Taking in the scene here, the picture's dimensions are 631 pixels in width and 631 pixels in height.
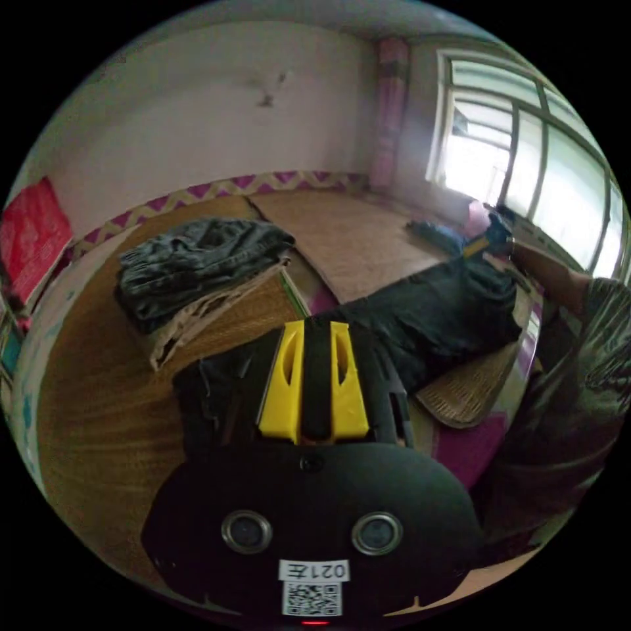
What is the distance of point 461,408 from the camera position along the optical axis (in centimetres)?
24.1

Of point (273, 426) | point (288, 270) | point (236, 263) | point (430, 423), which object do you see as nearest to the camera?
point (273, 426)

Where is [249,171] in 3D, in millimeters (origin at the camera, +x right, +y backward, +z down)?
(-586, -1188, -1243)

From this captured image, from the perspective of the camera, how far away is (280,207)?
93.5 centimetres

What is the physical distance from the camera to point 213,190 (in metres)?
1.14

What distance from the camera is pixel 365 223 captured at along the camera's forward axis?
2.703 feet

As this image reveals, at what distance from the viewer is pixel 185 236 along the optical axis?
34.7 centimetres

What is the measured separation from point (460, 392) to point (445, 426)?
7.1 cm

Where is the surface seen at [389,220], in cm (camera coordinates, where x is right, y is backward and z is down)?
(39.0, -91.0, -56.1)

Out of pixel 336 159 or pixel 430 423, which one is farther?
pixel 336 159

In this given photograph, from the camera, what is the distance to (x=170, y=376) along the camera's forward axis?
0.792 ft

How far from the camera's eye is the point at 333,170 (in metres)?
1.46

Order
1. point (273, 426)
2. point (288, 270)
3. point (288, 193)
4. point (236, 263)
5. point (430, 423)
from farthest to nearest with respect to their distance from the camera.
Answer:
point (288, 193), point (288, 270), point (236, 263), point (430, 423), point (273, 426)

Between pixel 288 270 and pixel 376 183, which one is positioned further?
pixel 376 183

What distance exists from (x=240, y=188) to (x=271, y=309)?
150.9cm

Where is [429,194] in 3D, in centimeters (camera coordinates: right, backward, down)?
(98.2, -126.0, -113.2)

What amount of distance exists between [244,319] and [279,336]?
0.26 metres

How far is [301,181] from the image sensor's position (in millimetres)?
1429

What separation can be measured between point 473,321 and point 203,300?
1.968ft

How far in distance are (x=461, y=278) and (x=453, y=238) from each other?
0.29 m

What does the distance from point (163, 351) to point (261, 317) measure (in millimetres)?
193

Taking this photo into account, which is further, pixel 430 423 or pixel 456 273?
pixel 456 273

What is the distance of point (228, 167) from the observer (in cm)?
108.8
